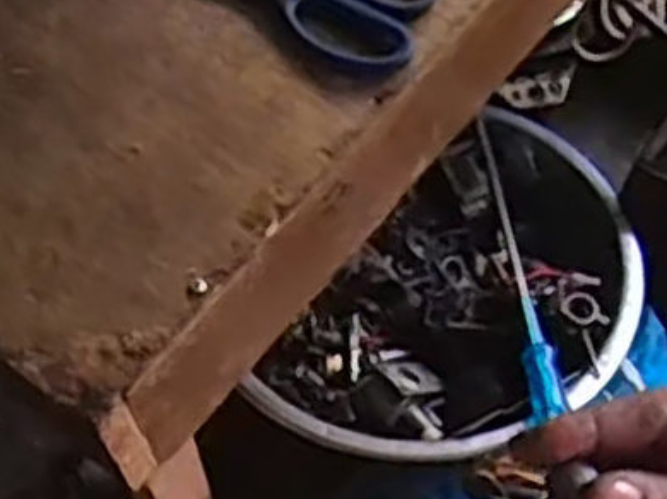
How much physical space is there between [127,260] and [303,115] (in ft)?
0.380

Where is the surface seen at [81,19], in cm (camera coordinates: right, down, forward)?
(-13.2, -11.9, 58.4)

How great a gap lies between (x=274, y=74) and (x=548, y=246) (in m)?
0.297

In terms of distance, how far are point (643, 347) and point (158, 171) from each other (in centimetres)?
39.3

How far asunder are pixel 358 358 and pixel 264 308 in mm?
234

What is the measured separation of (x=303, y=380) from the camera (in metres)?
0.758

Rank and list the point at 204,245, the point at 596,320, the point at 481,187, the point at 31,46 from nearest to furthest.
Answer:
the point at 204,245
the point at 31,46
the point at 596,320
the point at 481,187

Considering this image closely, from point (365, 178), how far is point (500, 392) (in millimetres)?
249

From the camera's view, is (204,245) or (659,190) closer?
(204,245)

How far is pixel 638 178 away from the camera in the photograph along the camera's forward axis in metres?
0.789

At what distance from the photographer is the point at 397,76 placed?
0.554 meters

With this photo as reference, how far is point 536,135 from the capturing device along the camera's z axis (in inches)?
33.13

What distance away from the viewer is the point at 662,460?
0.317 m

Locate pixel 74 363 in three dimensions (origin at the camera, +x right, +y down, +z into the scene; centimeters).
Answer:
(-11.3, 4.9, 47.7)

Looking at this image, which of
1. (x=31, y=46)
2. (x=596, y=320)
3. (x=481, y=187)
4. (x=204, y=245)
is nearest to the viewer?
(x=204, y=245)

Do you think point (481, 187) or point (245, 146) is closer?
point (245, 146)

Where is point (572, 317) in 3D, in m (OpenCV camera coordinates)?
(0.154, 0.045, 0.736)

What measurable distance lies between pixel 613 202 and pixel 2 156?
451 millimetres

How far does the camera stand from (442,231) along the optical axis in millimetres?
826

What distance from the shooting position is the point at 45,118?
1.783 feet

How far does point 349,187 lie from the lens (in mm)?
565

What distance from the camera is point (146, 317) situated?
1.601ft
